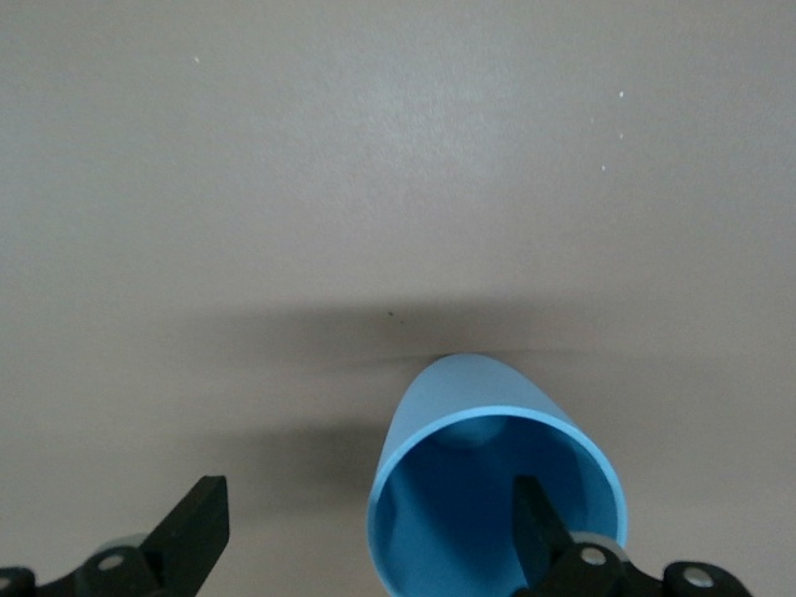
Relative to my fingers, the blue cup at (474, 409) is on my right.
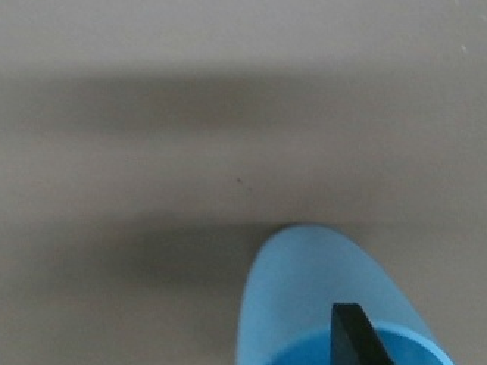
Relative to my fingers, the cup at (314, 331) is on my right.
